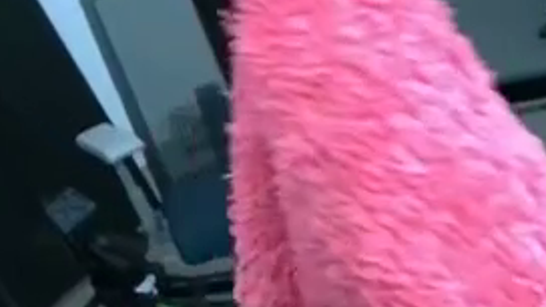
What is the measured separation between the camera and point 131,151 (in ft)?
5.676

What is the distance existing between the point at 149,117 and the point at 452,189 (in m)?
2.007

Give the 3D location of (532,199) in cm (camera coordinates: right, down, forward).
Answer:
(4.3, 0.8, 10.4)

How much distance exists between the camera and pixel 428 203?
4.09 inches

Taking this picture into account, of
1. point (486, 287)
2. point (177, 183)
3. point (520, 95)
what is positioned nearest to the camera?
point (486, 287)

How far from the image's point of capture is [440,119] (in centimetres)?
10.6

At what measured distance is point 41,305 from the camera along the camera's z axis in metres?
2.577

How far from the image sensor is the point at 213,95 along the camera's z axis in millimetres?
2057

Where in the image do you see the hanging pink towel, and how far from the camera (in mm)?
[402,267], 102 mm

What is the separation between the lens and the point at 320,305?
10.8cm

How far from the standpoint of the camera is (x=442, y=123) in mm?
105

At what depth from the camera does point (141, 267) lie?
29.52 inches

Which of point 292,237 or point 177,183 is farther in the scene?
point 177,183

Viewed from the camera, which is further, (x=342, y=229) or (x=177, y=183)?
(x=177, y=183)

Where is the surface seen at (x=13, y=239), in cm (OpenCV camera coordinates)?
(-94.8, 32.8, 253.9)

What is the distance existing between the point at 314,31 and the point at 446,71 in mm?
23

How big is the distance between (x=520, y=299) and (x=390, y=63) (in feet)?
0.146

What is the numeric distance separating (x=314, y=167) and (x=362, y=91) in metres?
0.015
